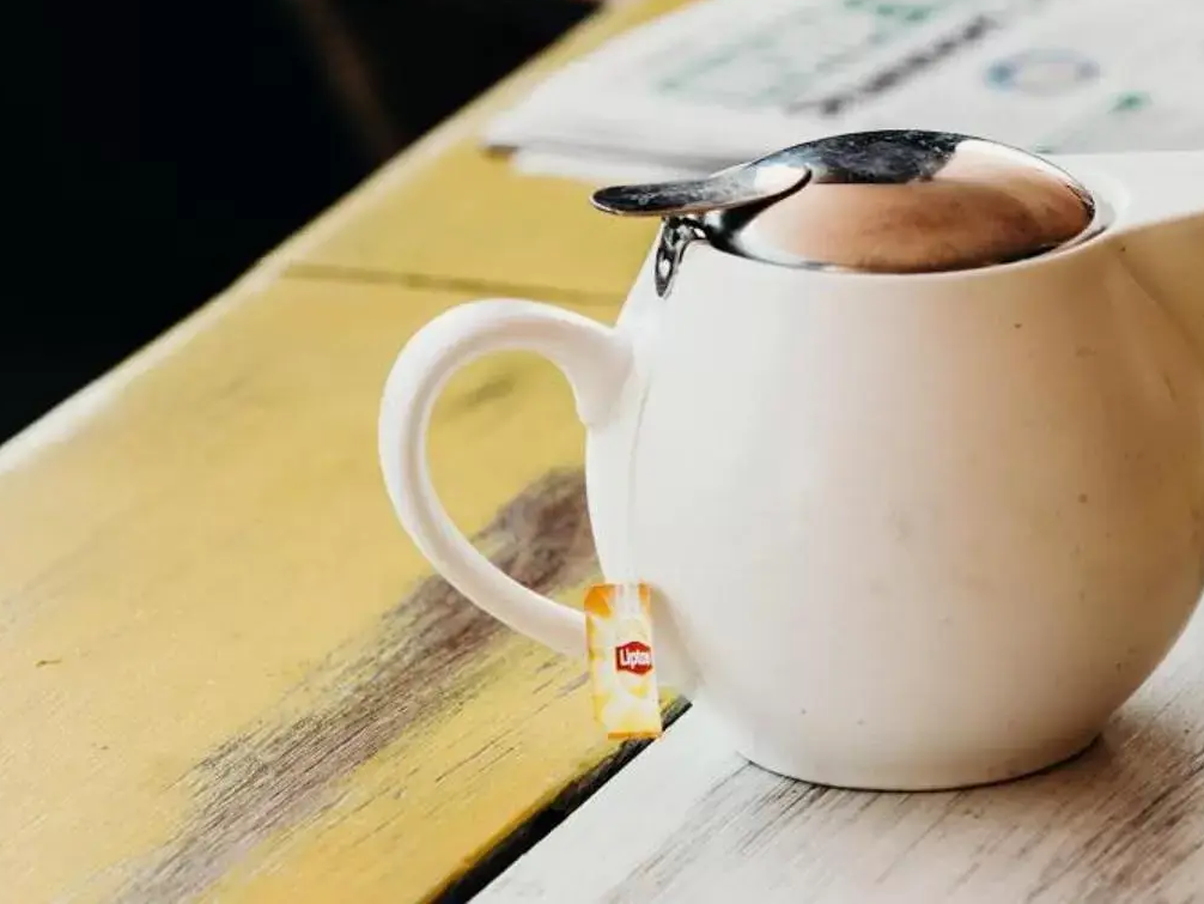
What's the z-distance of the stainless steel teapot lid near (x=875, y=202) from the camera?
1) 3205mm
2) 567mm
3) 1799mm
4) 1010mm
4

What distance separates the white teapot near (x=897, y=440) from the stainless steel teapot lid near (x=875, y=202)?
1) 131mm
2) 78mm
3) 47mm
3

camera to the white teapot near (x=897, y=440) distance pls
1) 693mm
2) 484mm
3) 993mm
3

